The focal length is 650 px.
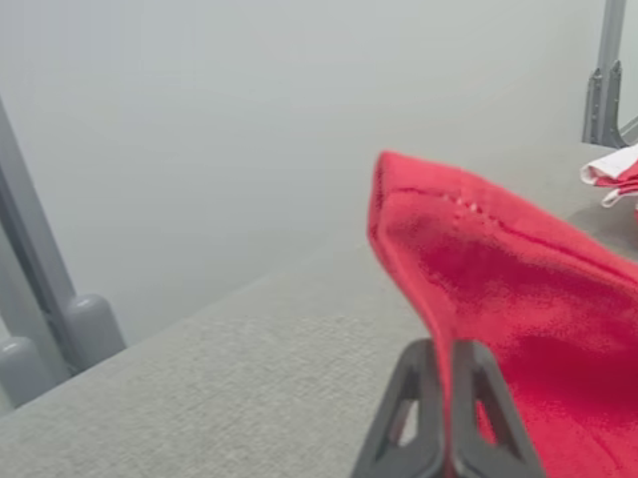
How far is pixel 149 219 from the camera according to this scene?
0.684 meters

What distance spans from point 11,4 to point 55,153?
0.116 m

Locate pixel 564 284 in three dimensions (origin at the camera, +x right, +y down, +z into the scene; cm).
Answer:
(4.5, 0.8, 11.6)

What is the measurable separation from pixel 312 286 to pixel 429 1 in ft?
1.835

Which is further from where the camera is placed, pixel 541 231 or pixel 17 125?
pixel 17 125

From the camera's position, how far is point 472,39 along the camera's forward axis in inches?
35.72

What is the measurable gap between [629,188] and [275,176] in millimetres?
459

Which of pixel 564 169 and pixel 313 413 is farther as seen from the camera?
pixel 564 169

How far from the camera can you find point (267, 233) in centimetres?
78.1

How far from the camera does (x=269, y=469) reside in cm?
26.8

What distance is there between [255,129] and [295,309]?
383mm

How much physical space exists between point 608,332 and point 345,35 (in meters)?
0.690

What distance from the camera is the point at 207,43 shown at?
663 mm

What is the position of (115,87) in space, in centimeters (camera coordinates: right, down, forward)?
(-16.8, -12.7, 62.2)

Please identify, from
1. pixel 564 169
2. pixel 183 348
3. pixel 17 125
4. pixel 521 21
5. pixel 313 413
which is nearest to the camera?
pixel 313 413

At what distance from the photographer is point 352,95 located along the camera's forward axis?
79.9 centimetres

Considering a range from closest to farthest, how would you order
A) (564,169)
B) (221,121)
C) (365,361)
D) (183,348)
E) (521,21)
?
(365,361), (183,348), (564,169), (221,121), (521,21)

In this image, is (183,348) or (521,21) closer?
(183,348)

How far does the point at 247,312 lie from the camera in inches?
15.37

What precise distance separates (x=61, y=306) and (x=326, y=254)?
0.324m

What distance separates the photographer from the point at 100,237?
2.161 feet

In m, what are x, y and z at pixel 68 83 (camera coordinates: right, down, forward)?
(-0.197, -0.124, 0.598)

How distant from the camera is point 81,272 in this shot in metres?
0.657
